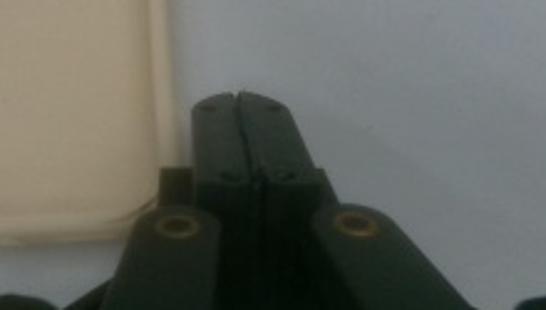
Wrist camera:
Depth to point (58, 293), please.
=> 3.8 inches
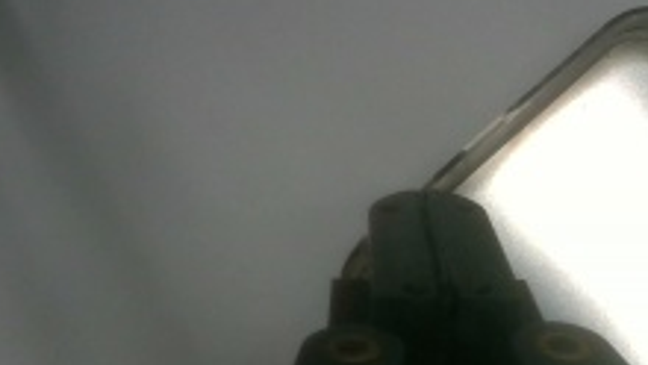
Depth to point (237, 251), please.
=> 5.0 inches
